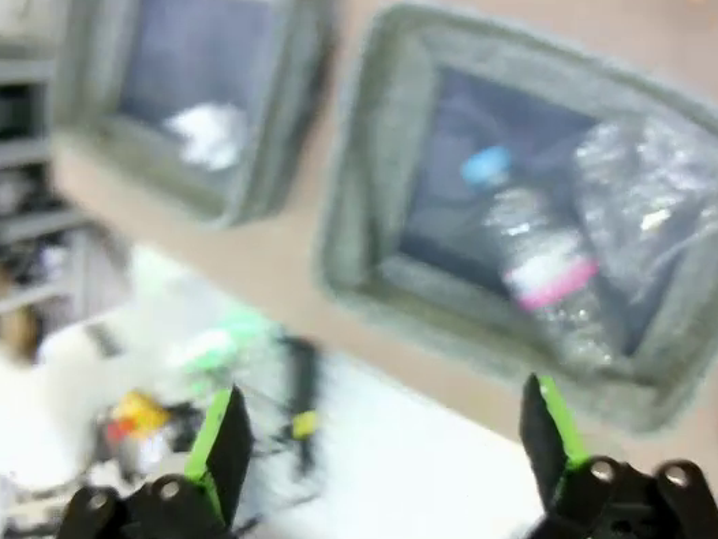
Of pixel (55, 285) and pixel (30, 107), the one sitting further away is pixel (55, 285).
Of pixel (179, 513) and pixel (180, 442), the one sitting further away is pixel (180, 442).
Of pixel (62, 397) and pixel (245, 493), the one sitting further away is pixel (245, 493).
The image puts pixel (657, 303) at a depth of 12.8 in.
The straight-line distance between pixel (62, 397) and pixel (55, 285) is 69.6 in.
